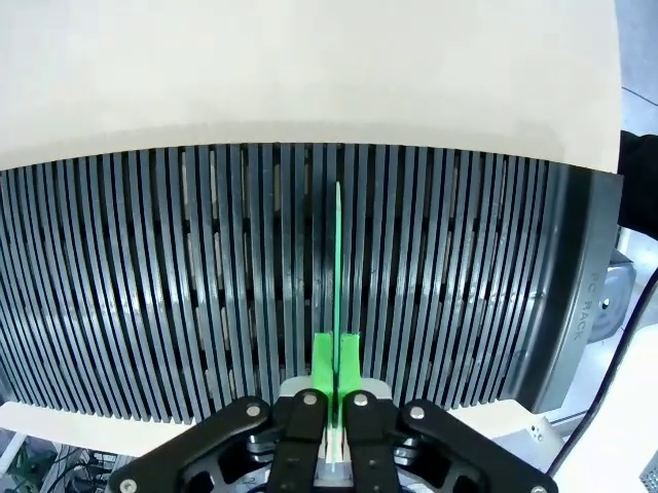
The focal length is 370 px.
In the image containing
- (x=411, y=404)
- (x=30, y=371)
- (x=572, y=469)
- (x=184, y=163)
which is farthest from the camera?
(x=572, y=469)

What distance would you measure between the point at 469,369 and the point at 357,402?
0.158 metres

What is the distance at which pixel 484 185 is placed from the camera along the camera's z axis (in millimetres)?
190

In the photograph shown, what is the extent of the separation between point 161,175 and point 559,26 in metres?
0.271

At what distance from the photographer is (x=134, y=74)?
0.557ft

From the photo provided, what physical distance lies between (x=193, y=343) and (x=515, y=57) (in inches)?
10.46

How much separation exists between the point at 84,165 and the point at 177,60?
7.7 centimetres

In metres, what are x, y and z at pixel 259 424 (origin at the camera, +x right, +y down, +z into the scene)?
(-0.019, 0.047, 0.093)

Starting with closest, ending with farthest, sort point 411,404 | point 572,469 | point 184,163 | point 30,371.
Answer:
1. point 411,404
2. point 184,163
3. point 30,371
4. point 572,469

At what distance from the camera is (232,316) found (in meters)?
0.198

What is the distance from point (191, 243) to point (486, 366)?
20.4 cm

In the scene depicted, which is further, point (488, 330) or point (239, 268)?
point (488, 330)

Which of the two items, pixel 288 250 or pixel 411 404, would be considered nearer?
pixel 411 404

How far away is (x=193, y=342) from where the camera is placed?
20.0cm

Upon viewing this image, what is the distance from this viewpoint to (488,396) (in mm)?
241

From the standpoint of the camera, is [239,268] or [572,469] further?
[572,469]

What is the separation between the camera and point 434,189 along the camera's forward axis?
0.614 feet

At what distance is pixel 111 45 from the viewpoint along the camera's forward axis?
0.161 meters

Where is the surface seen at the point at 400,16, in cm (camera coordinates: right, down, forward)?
(4.1, -13.6, 17.6)

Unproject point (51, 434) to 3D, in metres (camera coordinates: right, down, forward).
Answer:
(-0.255, 0.166, 0.240)

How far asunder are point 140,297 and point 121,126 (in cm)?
9.9

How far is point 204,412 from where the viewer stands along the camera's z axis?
217mm

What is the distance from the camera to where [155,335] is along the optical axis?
0.196 metres
